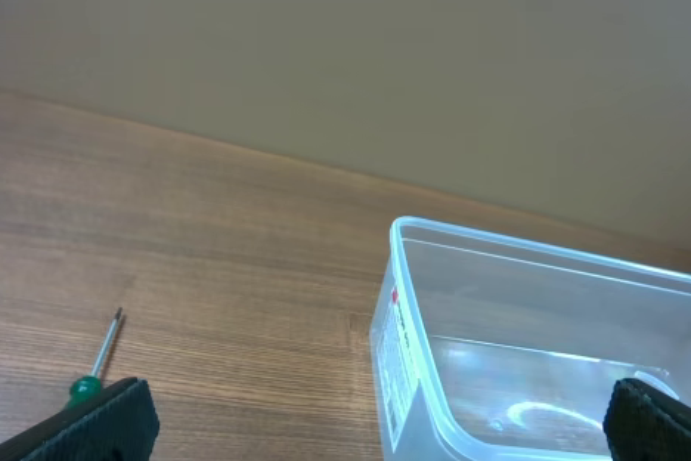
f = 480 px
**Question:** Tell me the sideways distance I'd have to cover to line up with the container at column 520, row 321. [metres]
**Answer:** Right 0.111 metres

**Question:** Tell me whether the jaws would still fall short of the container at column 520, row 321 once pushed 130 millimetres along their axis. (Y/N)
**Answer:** Y

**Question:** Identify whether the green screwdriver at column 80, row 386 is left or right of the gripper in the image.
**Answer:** Left

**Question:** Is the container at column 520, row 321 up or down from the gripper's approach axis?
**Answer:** Down

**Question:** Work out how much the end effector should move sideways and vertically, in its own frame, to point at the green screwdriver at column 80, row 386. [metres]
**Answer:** Left 0.164 metres; down 0.115 metres

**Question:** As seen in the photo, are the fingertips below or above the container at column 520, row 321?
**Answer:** Below

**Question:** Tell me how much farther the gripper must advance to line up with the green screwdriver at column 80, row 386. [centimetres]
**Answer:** About 12.2 centimetres

